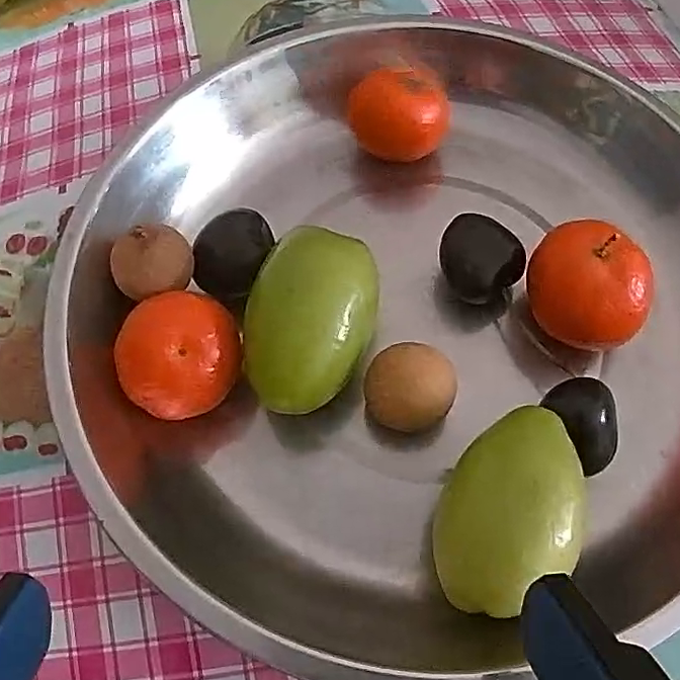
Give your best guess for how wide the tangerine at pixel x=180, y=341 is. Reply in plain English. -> For the tangerine at pixel x=180, y=341, the width is 3.6 centimeters.
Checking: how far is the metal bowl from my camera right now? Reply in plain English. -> The camera is separated from the metal bowl by 17.3 centimeters.
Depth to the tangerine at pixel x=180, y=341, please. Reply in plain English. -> From where the picture was taken, the tangerine at pixel x=180, y=341 is about 16.8 centimeters away.
